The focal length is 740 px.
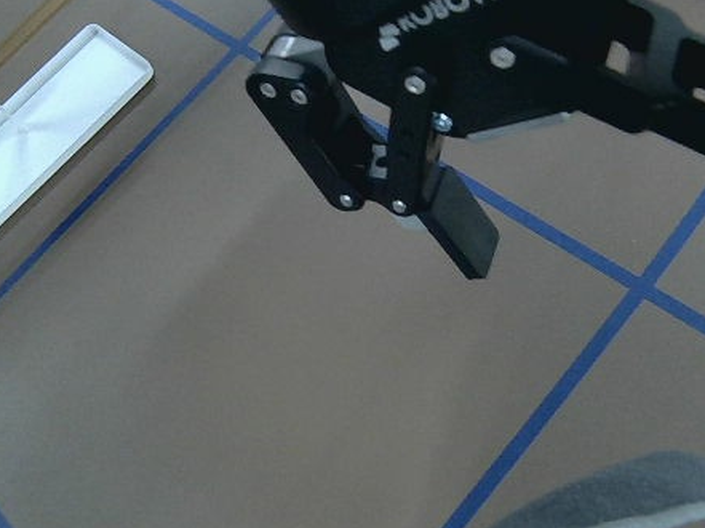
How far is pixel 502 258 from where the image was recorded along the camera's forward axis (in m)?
0.507

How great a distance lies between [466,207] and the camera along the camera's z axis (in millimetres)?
269

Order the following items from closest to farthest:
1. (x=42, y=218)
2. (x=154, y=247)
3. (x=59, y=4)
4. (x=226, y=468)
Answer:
(x=226, y=468)
(x=154, y=247)
(x=42, y=218)
(x=59, y=4)

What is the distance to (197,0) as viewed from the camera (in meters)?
0.703

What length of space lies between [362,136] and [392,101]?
0.033 m

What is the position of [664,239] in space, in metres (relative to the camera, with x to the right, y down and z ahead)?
(0.203, -0.016, 0.482)

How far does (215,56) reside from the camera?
66.5cm

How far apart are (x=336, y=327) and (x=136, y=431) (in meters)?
0.161

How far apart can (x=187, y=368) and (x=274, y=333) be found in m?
0.069

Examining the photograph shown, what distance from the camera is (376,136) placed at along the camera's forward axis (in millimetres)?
255

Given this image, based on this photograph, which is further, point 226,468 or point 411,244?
point 411,244

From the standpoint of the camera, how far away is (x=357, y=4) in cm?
19.0

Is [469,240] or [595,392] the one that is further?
[595,392]

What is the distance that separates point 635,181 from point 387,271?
181 mm

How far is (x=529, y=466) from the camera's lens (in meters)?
0.446

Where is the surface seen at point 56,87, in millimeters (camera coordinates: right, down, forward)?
(-282, -168, 701)

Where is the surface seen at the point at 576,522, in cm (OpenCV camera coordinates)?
(6.1, 7.0, 20.3)

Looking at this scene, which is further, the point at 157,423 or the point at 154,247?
the point at 154,247

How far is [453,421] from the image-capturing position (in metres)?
0.469

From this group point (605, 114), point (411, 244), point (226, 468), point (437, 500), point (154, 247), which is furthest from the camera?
point (154, 247)

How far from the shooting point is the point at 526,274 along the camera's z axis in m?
0.497

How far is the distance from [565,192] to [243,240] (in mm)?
241

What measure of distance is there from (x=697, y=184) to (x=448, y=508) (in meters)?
0.267
